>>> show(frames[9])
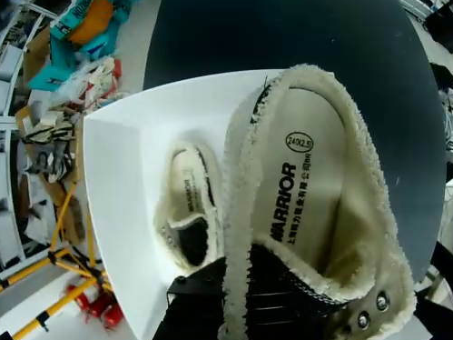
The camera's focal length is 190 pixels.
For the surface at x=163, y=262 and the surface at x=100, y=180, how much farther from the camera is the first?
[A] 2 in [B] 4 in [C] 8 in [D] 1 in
B
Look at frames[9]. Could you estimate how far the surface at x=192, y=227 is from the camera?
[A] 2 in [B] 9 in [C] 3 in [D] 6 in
B
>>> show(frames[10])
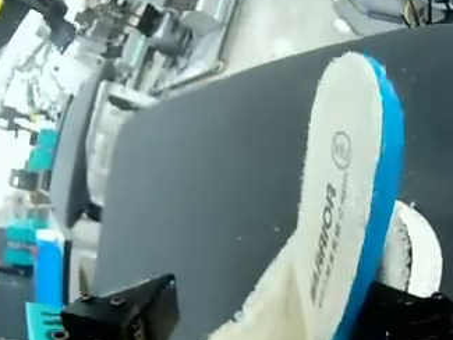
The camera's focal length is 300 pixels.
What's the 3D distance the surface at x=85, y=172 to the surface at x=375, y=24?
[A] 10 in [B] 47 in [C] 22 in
B
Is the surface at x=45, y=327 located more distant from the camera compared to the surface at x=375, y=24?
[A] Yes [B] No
B
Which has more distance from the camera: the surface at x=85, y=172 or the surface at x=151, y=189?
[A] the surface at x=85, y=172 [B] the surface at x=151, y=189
A
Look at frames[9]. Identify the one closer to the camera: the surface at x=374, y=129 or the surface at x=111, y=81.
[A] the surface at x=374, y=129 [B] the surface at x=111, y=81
A
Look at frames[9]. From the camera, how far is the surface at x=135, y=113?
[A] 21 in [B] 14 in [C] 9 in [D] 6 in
C
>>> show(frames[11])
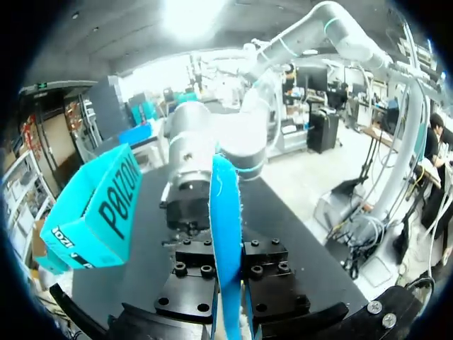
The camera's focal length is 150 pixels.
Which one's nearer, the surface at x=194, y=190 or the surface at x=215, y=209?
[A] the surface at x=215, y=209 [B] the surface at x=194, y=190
A
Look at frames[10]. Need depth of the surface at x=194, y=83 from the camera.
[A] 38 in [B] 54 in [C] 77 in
C
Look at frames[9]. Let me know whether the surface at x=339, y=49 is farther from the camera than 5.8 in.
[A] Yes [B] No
A
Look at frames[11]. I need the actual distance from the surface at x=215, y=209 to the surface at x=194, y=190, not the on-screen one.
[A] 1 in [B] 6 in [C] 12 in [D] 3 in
B
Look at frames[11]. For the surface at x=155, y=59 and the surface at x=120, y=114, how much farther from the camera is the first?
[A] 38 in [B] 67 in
B
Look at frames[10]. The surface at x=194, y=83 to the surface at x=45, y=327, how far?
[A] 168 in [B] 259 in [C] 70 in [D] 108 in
C
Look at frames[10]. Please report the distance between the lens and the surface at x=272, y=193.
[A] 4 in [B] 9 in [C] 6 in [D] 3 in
B
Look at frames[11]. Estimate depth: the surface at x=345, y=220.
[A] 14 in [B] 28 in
B
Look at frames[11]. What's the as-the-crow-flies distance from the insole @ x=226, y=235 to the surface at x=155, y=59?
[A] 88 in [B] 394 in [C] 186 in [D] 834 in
C
